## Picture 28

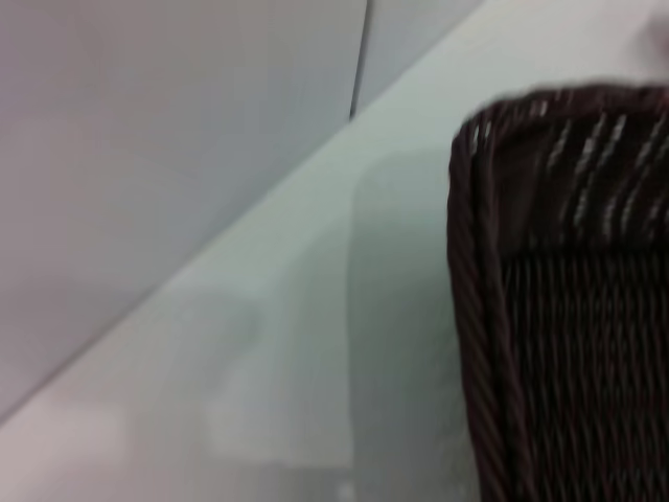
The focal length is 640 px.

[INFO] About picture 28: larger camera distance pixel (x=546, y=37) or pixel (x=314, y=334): Pixel (x=546, y=37)
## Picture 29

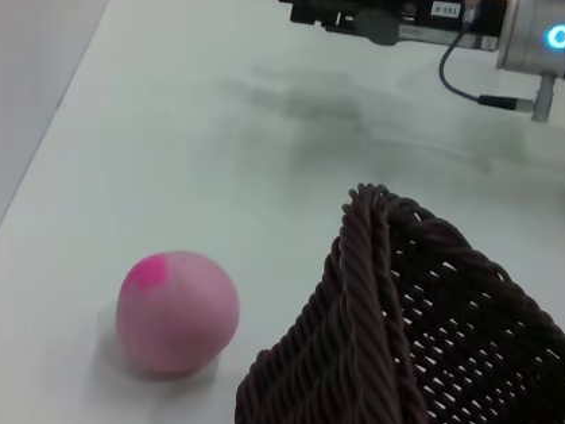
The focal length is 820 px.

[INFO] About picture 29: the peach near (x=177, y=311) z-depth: 42 cm
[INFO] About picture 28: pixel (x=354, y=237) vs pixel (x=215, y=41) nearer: Pixel (x=215, y=41)
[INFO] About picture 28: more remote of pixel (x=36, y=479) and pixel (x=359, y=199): Pixel (x=359, y=199)
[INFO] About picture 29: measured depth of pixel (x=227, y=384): 47 cm
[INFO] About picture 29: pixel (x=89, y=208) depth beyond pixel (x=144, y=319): 14 cm
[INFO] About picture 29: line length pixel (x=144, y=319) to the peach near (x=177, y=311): 2 cm
